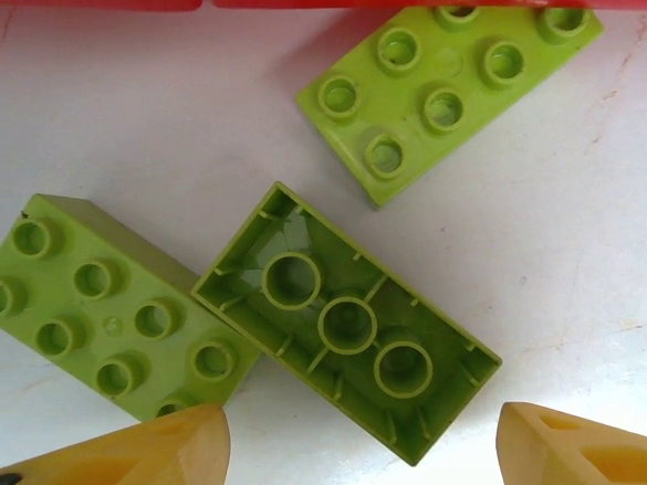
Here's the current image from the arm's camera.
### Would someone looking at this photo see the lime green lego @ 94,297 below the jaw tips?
No.

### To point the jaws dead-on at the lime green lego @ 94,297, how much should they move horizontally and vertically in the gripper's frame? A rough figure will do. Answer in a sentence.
You'd go 60 millimeters left and 23 millimeters up.

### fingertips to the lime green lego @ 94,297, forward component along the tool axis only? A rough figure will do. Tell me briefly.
Close to 14 millimeters.

